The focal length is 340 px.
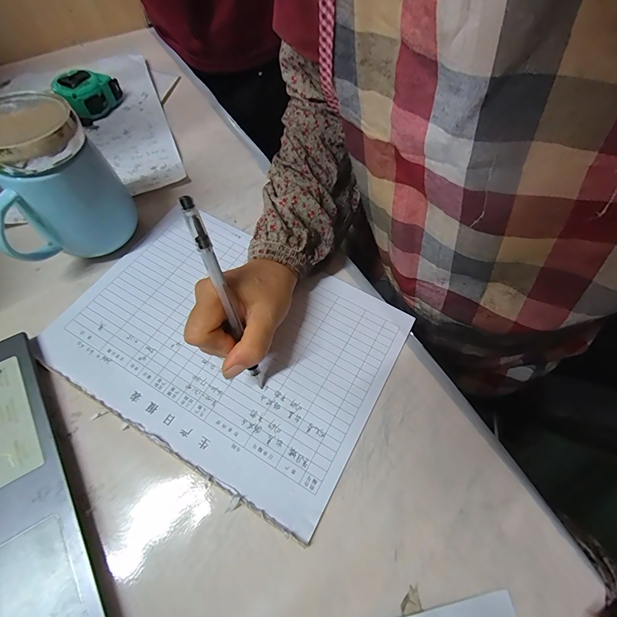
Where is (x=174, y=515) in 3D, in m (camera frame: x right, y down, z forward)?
(-0.097, 0.150, 0.246)

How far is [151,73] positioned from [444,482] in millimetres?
628

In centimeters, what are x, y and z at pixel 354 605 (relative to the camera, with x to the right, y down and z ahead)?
(3.1, 20.0, 22.8)

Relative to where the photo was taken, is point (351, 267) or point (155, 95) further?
point (155, 95)

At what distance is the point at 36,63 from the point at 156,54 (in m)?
0.175

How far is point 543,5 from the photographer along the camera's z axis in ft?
0.455

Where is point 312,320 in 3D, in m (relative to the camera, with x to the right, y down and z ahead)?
(0.004, 0.012, 0.324)

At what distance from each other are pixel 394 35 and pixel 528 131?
0.291 ft

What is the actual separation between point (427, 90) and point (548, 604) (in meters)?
0.343

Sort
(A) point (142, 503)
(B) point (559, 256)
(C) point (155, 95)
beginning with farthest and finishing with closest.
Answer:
1. (C) point (155, 95)
2. (A) point (142, 503)
3. (B) point (559, 256)

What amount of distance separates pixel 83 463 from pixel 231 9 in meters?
0.556

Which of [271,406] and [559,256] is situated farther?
[271,406]

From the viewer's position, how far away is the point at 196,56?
0.518 m

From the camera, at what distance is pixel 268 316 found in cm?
26.1

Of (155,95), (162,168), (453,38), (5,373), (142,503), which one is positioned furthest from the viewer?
(155,95)

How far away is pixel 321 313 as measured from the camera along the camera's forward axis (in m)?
0.327

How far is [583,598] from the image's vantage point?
0.772 ft

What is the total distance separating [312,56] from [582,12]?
185 mm

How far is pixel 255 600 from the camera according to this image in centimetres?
22.6

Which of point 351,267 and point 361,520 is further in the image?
point 351,267

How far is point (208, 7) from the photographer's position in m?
0.450

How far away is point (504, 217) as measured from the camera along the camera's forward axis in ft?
0.687

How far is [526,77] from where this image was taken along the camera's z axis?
161 mm
